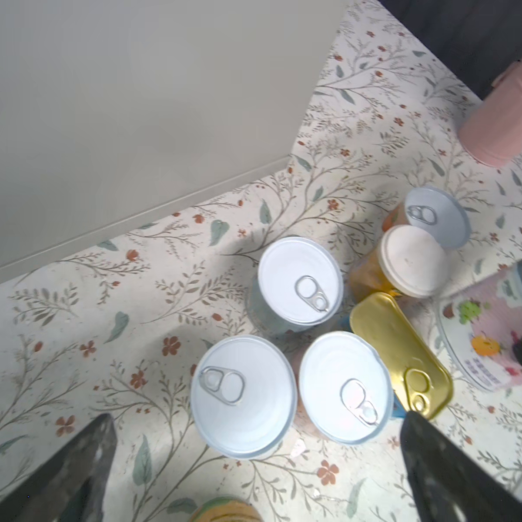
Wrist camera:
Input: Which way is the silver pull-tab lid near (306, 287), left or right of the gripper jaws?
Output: right
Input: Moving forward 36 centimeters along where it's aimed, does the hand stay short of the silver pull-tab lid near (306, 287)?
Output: no
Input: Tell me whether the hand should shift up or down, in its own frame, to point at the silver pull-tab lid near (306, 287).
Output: down
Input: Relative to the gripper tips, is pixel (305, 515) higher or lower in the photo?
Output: lower
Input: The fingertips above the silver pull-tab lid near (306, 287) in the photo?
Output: no
